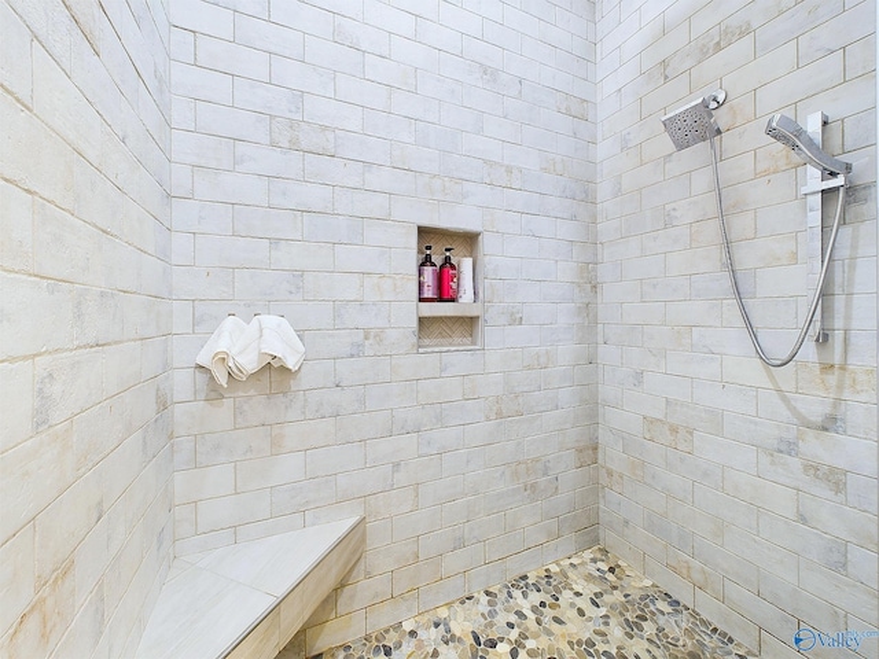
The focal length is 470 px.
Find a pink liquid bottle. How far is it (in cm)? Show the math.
Location: (427, 278)
Edge pixels: (427, 245), (427, 301)
Size in the image = 301 - 245 = 56 px
True size ≈ 19.5 cm
Depth = focal length × true size / size in the image = 470 × 19.5 / 56 = 163.7 cm
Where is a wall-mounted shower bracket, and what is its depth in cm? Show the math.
Location: (816, 220)
Edge pixels: (816, 113), (816, 341)
Size in the image = 341 - 113 = 228 px
True size ≈ 60.4 cm
Depth = focal length × true size / size in the image = 470 × 60.4 / 228 = 124.5 cm
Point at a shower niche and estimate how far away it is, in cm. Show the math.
Location: (451, 313)
Edge pixels: (449, 349), (451, 229)
Size in the image = √((451 - 449)² + (349 - 229)²) = 120 px
True size ≈ 43.8 cm
Depth = focal length × true size / size in the image = 470 × 43.8 / 120 = 171.6 cm
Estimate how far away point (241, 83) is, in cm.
134.2
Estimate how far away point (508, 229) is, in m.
1.767
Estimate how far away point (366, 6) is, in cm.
149.8
